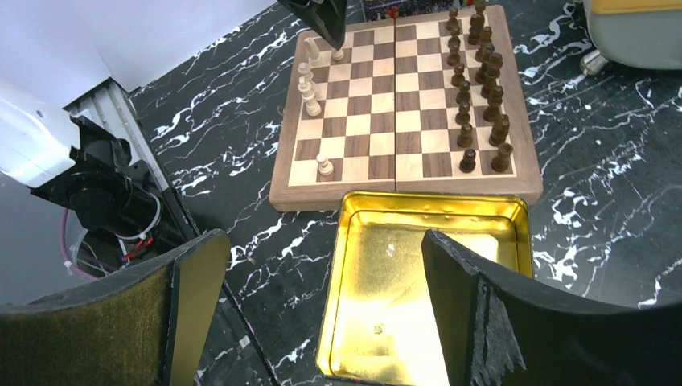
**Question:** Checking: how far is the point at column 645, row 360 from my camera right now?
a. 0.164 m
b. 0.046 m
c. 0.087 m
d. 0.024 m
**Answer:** b

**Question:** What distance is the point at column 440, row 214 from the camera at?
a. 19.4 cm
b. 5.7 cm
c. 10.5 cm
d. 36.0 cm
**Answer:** d

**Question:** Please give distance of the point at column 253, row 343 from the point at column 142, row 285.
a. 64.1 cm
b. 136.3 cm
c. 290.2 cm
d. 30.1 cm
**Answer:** d

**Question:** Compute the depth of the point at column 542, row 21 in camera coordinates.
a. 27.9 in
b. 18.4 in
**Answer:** b

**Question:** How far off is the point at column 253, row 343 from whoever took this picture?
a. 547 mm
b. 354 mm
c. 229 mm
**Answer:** b

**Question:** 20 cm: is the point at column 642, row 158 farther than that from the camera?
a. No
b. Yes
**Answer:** b

